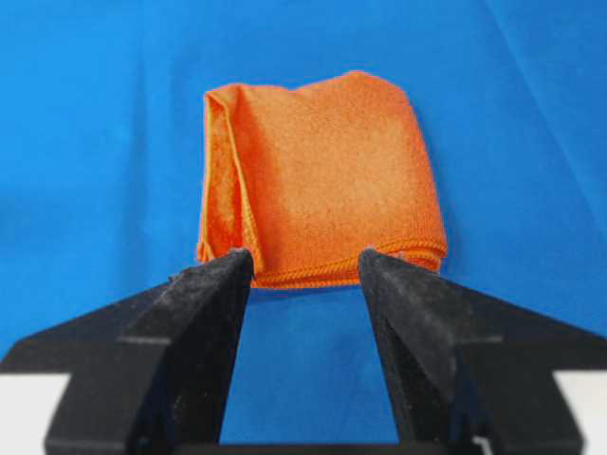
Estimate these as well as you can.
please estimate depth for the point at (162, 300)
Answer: ~0.106 m.
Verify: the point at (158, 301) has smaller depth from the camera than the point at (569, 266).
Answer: Yes.
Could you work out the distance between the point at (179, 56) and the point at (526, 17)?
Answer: ~0.271 m.
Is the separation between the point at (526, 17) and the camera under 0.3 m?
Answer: No.
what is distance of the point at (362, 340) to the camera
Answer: ~0.332 m.
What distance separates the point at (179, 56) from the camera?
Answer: ~0.472 m.
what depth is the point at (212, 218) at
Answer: ~0.355 m.
